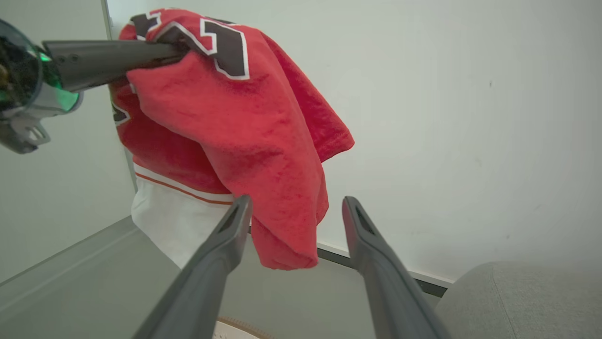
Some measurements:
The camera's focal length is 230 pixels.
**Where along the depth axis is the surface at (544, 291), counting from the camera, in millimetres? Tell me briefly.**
The distance from the camera to the surface at (544, 291) is 291 mm.

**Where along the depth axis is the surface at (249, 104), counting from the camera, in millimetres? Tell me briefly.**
The distance from the camera to the surface at (249, 104) is 153 mm.

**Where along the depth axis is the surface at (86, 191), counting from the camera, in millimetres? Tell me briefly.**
The distance from the camera to the surface at (86, 191) is 688 mm.

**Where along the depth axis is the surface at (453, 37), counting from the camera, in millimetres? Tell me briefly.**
The distance from the camera to the surface at (453, 37) is 454 mm.

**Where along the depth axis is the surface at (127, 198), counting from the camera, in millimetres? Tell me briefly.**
The distance from the camera to the surface at (127, 198) is 807 mm.

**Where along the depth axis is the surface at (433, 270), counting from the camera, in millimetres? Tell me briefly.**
The distance from the camera to the surface at (433, 270) is 670 mm.

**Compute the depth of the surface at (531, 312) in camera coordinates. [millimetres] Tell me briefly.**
The surface at (531, 312) appears at a camera distance of 274 mm.

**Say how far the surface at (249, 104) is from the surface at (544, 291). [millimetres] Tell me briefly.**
The surface at (544, 291) lies at a distance from the surface at (249, 104) of about 435 mm.

